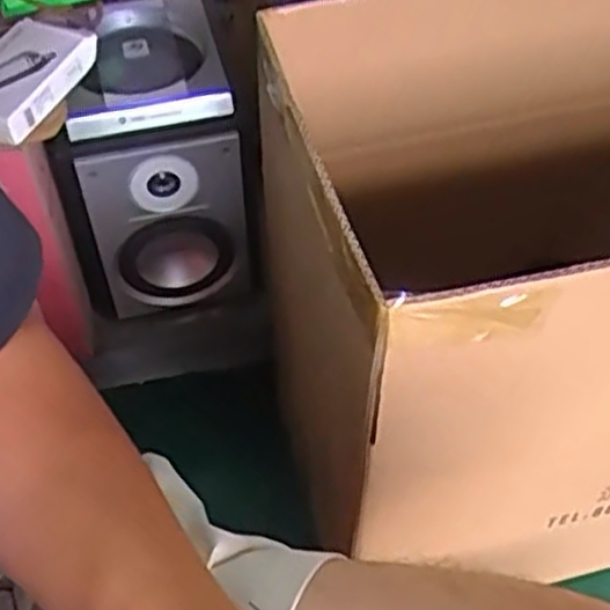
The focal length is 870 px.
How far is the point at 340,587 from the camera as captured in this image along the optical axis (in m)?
0.388

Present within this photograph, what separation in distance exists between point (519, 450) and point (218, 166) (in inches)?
14.72

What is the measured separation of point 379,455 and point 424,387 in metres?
0.084

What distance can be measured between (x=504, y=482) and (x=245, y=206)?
0.357 metres

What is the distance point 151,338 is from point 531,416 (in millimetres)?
490

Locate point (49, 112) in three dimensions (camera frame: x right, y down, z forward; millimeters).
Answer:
(-208, -156, 714)

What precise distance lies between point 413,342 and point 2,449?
0.238 m

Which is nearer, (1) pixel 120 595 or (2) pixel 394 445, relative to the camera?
(1) pixel 120 595

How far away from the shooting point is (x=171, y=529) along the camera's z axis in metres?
0.337

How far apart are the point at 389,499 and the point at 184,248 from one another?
35.6cm

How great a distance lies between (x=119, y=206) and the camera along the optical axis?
32.38 inches

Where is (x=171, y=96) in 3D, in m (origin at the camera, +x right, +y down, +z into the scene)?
(-0.119, -0.185, 0.786)

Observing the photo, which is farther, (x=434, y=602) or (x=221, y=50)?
(x=221, y=50)

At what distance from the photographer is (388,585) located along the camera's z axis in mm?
393

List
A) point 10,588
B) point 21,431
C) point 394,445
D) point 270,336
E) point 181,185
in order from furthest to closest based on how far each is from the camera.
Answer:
point 270,336 > point 181,185 > point 394,445 > point 10,588 > point 21,431

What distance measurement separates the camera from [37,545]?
33.9cm

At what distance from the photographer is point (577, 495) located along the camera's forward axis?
75.7cm

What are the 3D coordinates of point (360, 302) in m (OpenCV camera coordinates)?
(0.032, -0.001, 0.516)

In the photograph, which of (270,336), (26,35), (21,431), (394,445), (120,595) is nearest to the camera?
(120,595)

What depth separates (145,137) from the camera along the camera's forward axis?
0.789 m

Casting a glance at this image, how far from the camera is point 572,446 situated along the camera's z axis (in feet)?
2.287

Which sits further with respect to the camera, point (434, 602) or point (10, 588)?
point (10, 588)

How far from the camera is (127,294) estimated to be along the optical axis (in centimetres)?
92.3
